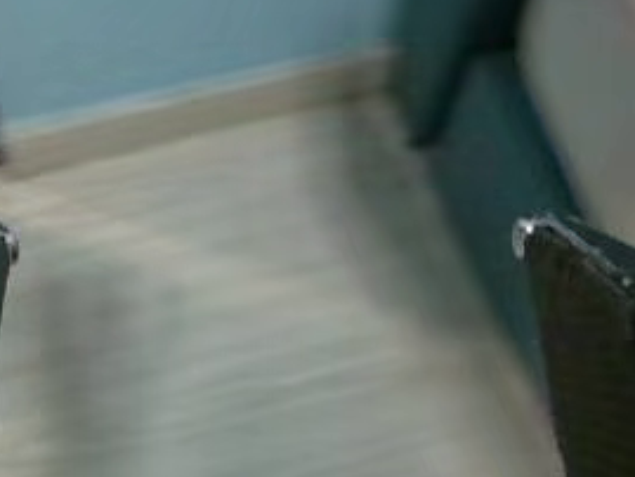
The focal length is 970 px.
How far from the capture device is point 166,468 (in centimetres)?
84.3

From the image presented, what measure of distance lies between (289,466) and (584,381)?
77.6cm

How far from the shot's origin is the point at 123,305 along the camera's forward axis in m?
0.904

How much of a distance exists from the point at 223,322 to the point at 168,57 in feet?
0.825

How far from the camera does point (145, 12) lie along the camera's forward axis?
83.6 cm

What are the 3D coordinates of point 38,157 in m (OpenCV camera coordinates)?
(-0.278, -0.081, 0.951)

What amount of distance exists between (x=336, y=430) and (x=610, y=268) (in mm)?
792

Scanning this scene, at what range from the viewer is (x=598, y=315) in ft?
0.316

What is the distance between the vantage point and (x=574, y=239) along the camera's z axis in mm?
105

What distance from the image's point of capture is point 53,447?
33.04 inches

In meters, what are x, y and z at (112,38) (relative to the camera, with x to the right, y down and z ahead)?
(-0.183, -0.178, 0.851)

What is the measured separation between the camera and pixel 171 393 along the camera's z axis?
871mm

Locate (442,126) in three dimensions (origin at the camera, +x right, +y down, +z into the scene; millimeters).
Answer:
(116, -106, 932)

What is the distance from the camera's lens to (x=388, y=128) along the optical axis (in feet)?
3.407

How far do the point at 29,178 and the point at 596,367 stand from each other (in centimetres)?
93.1

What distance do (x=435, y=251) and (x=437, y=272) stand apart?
0.077 ft

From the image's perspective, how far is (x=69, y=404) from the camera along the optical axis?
0.856 metres
